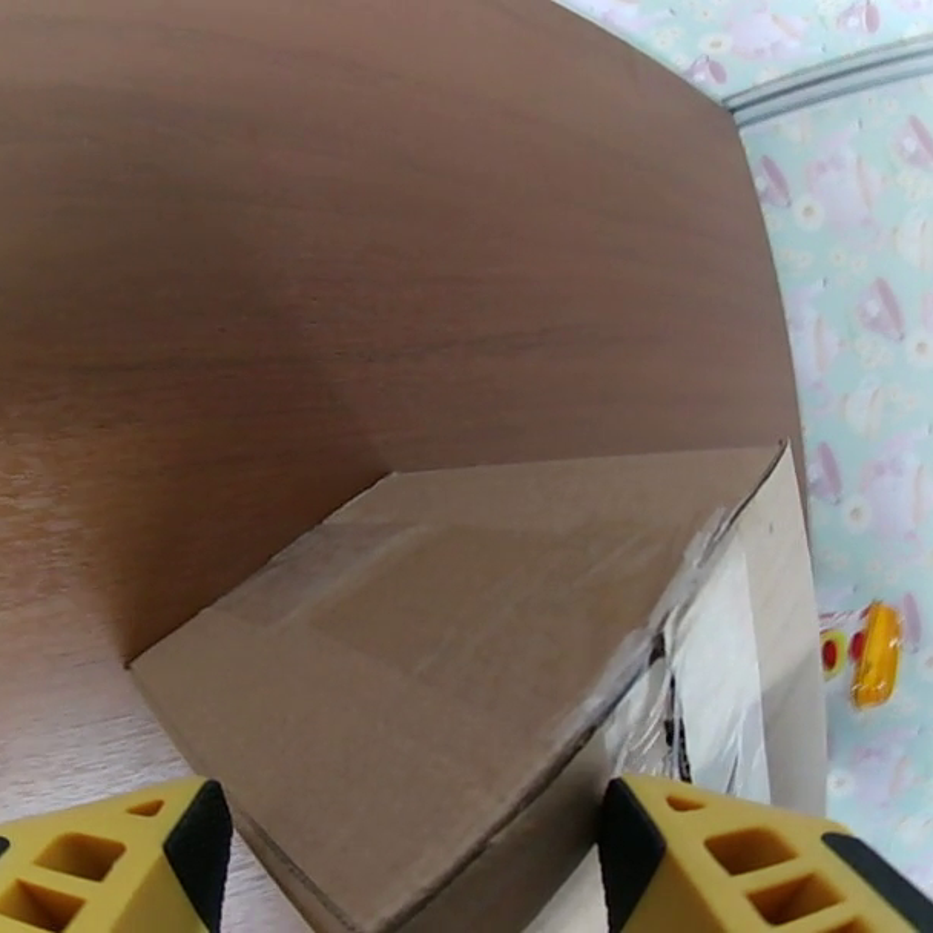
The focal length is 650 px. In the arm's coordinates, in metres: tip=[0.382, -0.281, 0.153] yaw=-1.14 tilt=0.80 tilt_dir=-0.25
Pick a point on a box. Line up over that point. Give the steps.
Box: pixel (410, 720)
Going straight down, the gripper lands at: (434, 800)
Offset right in the image ≈ 0.004 m
Offset up in the image ≈ 0.010 m
Image right, in the arm's axes = (cos(yaw), sin(yaw)) = (cos(-1.14), sin(-1.14)) = (0.418, -0.909)
Image up, in the arm's axes = (-sin(yaw), cos(yaw)) = (0.909, 0.418)
Move = offset right × image right + offset up × image up = 0.004 × (0.418, -0.909) + 0.010 × (0.909, 0.418) = (0.011, 0.001) m
Target = tip + move = (0.382, -0.281) + (0.011, 0.001) = (0.393, -0.280) m
Length of the move = √(0.011² + 0.001²) = 0.011 m
Lined up before moving (within 0.02 m)? 0.011 < 0.02, so yes
